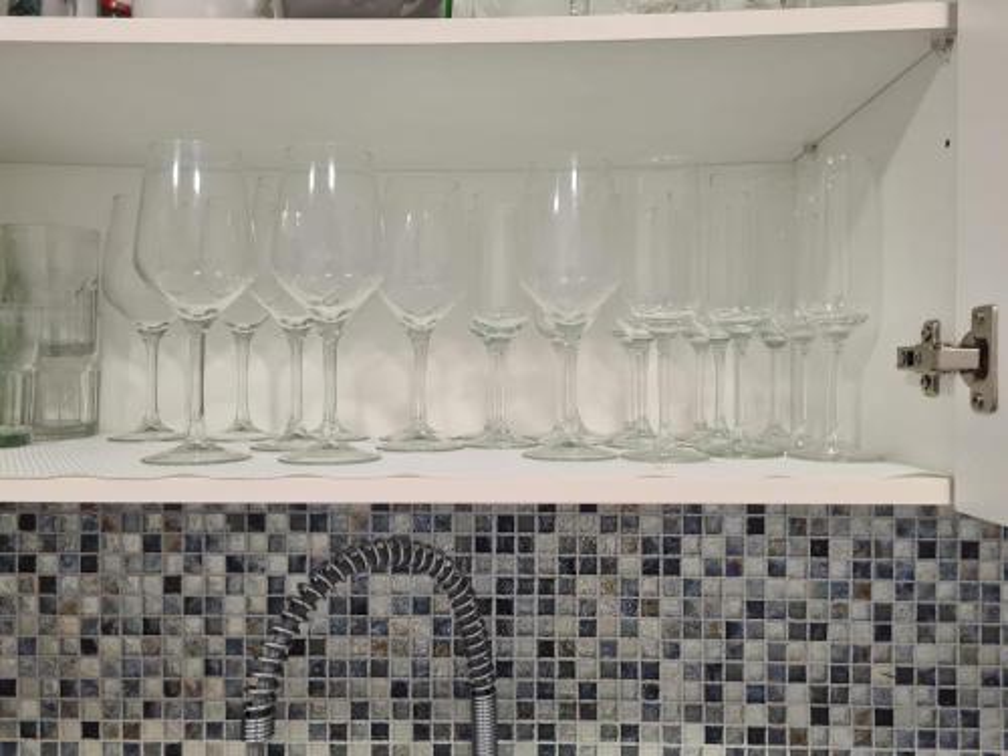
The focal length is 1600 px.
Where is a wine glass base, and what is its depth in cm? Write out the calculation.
Pixel: (196, 454)
Edge pixels: (142, 460), (248, 454)
Apparent size = √((248 - 142)² + (460 - 454)²) = 106 px
Physical size ≈ 7.8 cm
Depth = focal length · physical size / apparent size = 1600 · 7.8 / 106 = 117.7 cm
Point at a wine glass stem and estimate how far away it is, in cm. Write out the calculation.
Pixel: (196, 382)
Edge pixels: (196, 321), (196, 442)
Apparent size = 442 - 321 = 121 px
Physical size ≈ 9.0 cm
Depth = focal length · physical size / apparent size = 1600 · 9.0 / 121 = 119.0 cm
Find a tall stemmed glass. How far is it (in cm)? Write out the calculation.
Pixel: (196, 259)
Edge pixels: (192, 142), (200, 460)
Apparent size = √((200 - 192)² + (460 - 142)²) = 318 px
Physical size ≈ 22.7 cm
Depth = focal length · physical size / apparent size = 1600 · 22.7 / 318 = 114.2 cm
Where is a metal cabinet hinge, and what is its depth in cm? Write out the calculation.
Pixel: (958, 359)
Edge pixels: (898, 355), (996, 361)
Apparent size = √((996 - 898)² + (361 - 355)²) = 98 px
Physical size ≈ 6.5 cm
Depth = focal length · physical size / apparent size = 1600 · 6.5 / 98 = 106.1 cm
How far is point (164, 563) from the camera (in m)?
1.426
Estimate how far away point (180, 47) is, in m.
1.119
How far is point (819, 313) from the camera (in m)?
1.210
